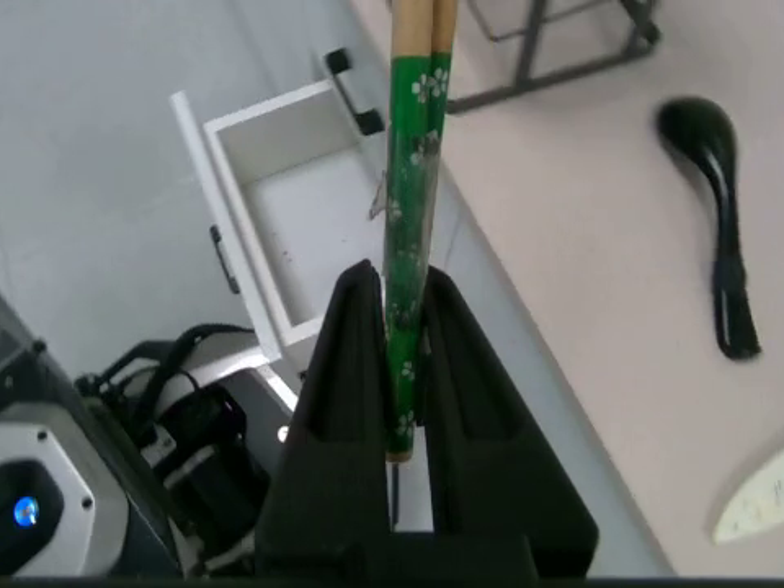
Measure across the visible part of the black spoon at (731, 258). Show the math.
Physical span: about 15.7 cm
Opposite edges: (686, 98), (758, 353)
Span in the image = sqrt((758 - 686)^2 + (353 - 98)^2) = 265 px
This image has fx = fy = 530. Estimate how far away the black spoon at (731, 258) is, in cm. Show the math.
Distance from the camera = focal length * physical span / span in the image = 530 * 15.7 / 265 = 31.4 cm
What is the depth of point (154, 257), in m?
1.203
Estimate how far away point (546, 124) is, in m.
0.343
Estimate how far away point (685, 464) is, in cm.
27.1
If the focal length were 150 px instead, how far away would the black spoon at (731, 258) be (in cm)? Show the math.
Distance from the camera = focal length * physical span / span in the image = 150 * 15.7 / 265 = 8.9 cm
